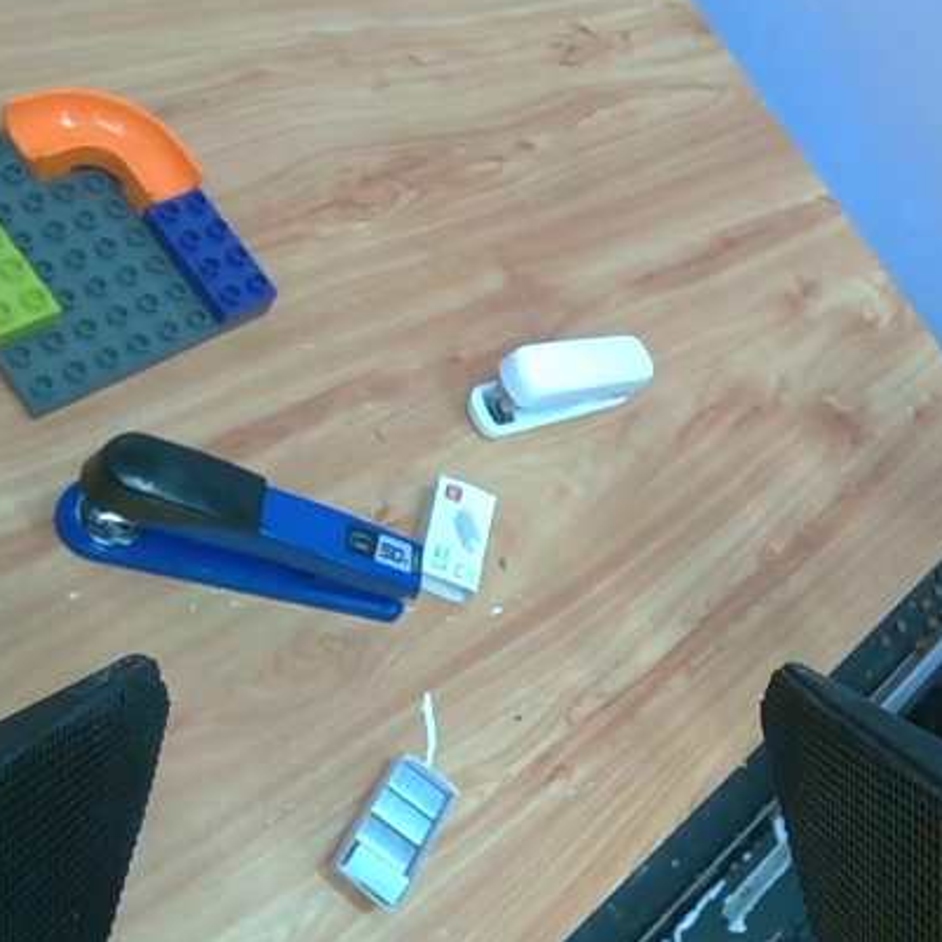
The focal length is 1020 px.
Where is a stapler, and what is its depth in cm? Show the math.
Pixel: (165, 513)
Endpoints: (71, 487), (420, 561)
Span in pixels = sqrt((420 - 71)^2 + (561 - 487)^2) = 357 px
Physical span: about 14.5 cm
Distance = focal length * physical span / span in pixels = 1020 * 14.5 / 357 = 41.4 cm
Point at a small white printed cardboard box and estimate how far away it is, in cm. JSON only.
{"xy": [463, 503], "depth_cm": 49.0}
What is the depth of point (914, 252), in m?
0.798
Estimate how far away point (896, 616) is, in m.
0.636
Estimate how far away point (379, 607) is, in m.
0.457
